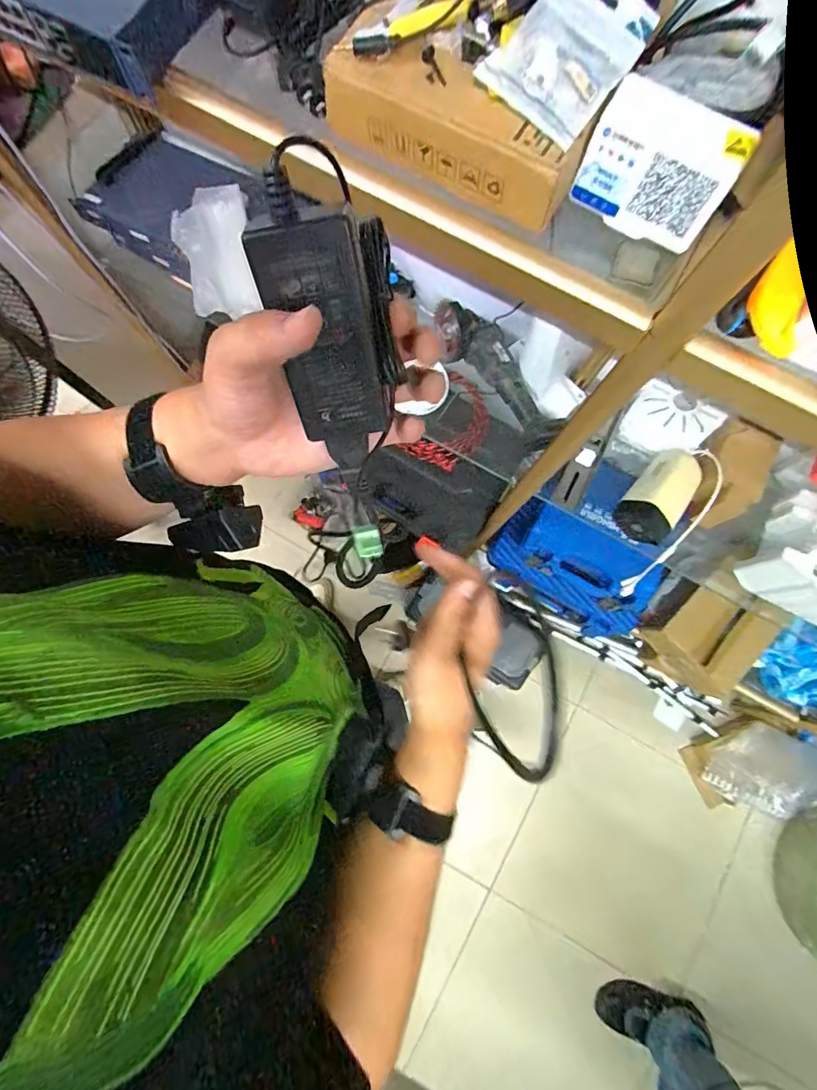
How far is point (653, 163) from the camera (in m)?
0.342
